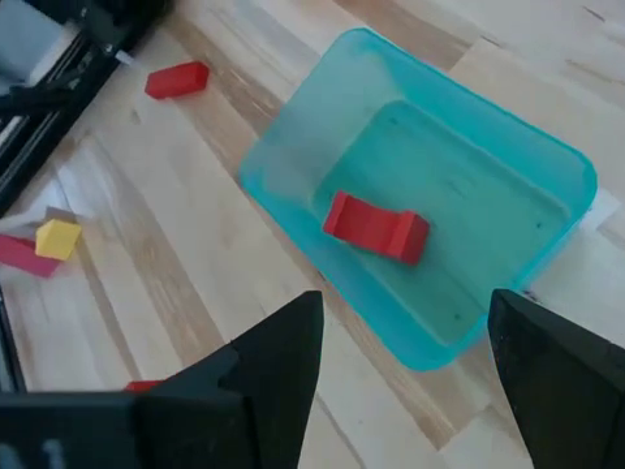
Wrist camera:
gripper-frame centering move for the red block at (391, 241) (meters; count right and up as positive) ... 0.003, -0.046
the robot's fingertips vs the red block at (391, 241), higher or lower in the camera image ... lower
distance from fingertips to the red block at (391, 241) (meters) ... 0.172
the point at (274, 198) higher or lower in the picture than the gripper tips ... higher
